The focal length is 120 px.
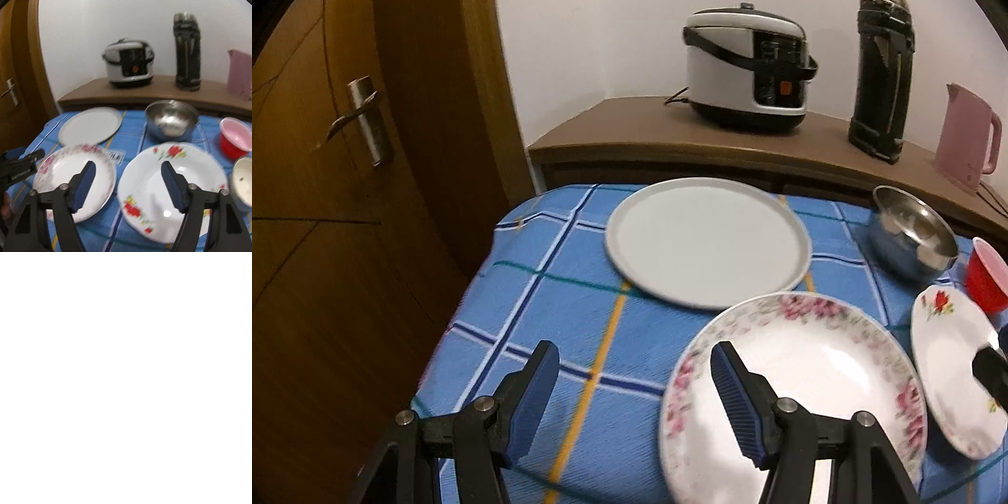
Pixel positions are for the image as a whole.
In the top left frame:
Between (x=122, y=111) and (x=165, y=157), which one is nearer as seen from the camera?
(x=165, y=157)

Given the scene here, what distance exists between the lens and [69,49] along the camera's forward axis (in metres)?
0.509

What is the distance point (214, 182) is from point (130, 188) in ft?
0.463

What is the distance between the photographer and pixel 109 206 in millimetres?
155

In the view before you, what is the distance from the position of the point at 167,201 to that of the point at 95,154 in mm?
161

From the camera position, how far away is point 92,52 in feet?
2.288

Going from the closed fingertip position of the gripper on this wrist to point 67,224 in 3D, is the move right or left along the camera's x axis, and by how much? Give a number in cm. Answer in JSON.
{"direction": "left", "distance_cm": 3.3}

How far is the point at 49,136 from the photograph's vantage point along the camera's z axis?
13.34 inches

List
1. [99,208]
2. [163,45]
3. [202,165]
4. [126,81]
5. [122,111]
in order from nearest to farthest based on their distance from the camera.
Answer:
[99,208]
[202,165]
[122,111]
[126,81]
[163,45]

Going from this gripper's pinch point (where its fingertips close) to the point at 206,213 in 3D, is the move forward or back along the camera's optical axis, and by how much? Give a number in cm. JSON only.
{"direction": "back", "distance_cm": 2.5}

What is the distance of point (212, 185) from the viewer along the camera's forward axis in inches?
5.40

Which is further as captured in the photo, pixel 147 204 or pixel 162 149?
pixel 162 149

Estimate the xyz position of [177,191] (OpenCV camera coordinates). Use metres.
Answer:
(0.036, 0.045, 0.068)

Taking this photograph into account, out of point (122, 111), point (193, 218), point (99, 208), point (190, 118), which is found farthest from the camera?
point (122, 111)

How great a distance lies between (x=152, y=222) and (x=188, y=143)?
190 millimetres

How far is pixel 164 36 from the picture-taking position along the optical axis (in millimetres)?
530

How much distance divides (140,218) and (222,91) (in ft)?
1.950

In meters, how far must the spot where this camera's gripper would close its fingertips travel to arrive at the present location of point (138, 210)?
0.074

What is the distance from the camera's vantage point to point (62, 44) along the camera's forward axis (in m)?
0.451

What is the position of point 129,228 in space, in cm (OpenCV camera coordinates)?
(0.5, 14.2, 12.1)

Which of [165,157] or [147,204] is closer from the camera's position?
[147,204]

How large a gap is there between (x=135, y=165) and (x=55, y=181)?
0.169 meters

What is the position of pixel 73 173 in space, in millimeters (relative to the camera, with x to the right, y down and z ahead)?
(-108, 96, 213)

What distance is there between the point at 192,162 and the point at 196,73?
0.349m

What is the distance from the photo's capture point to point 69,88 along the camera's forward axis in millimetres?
585

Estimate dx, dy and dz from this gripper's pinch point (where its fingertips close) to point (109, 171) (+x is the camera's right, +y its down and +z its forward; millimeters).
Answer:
(-32, 35, 66)

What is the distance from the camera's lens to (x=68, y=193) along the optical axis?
2.56 inches
